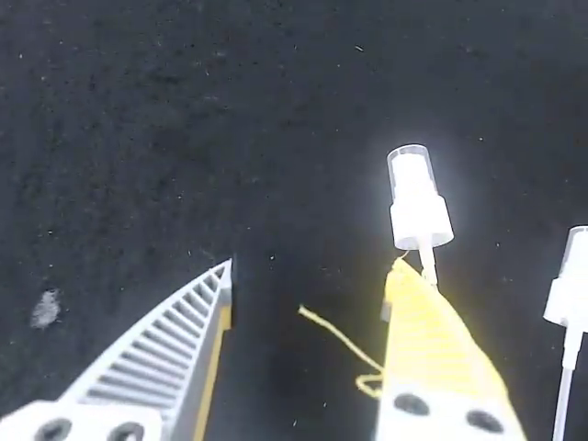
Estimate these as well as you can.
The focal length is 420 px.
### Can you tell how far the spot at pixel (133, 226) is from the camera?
0.166 meters

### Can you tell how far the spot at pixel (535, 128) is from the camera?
0.207 meters

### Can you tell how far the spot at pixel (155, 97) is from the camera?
0.186 meters

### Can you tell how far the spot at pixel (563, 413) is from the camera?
0.161 meters

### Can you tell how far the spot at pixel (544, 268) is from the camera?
0.182 meters

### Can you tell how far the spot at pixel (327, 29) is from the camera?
0.212 meters

